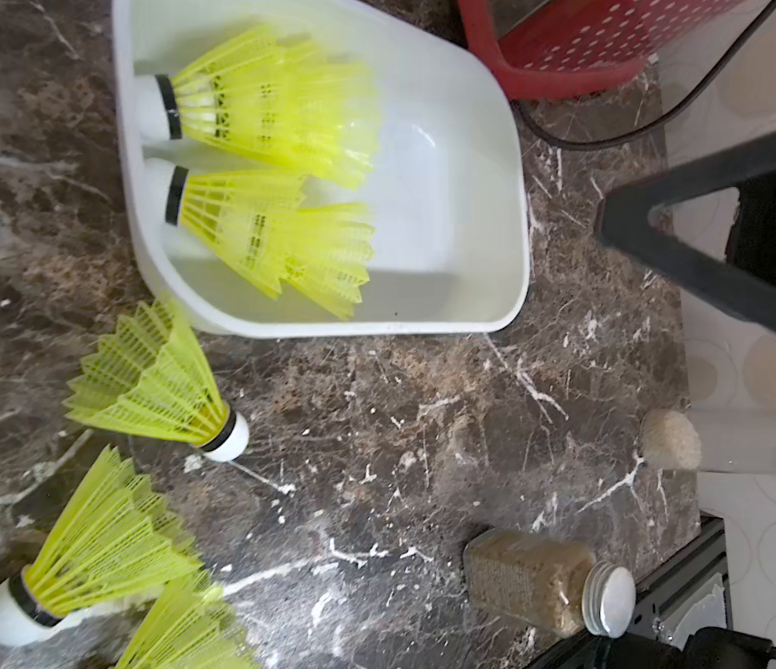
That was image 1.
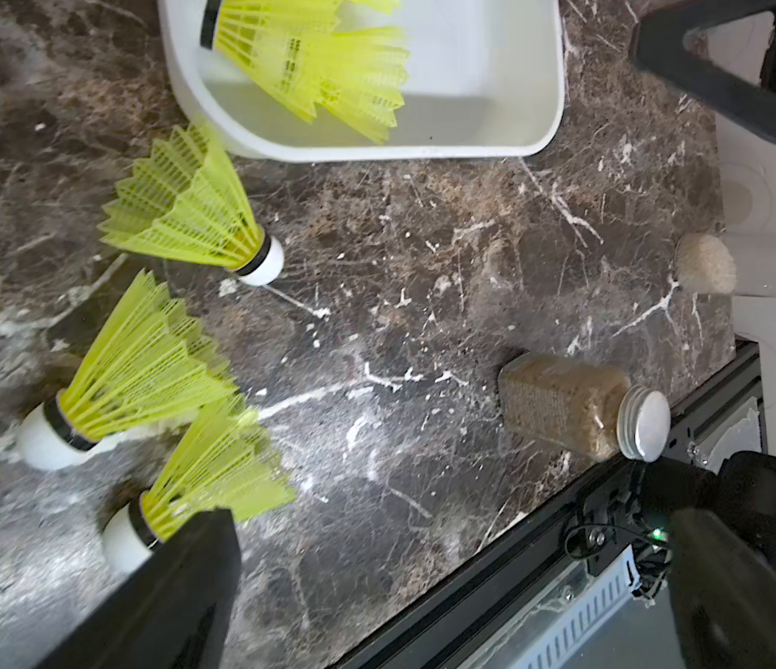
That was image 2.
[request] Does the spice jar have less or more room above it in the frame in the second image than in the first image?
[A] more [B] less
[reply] B
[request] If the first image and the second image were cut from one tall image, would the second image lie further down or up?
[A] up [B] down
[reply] B
